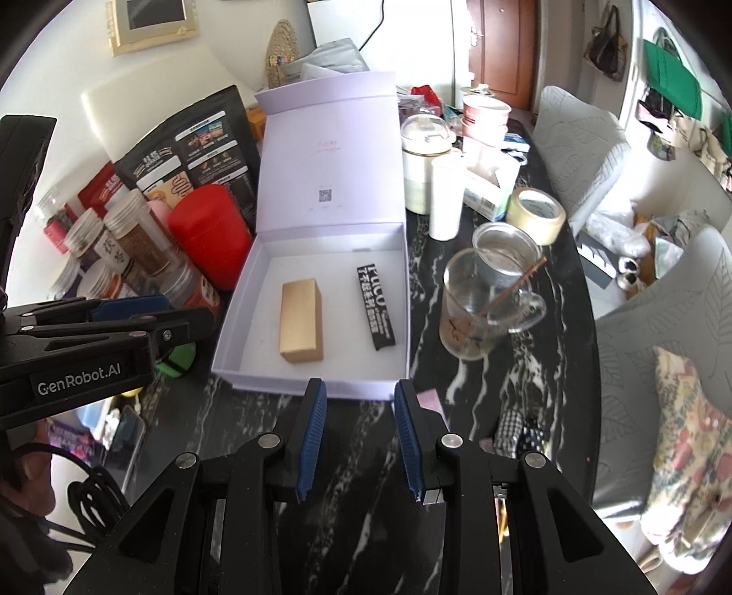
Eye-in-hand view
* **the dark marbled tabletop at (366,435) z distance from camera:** 28.9 centimeters
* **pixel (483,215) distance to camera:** 43.6 centimeters
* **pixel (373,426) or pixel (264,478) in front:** pixel (264,478)
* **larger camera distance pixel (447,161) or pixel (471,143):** pixel (471,143)
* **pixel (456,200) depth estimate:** 36.2 centimeters
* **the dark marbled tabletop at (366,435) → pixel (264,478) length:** 24.9 centimeters
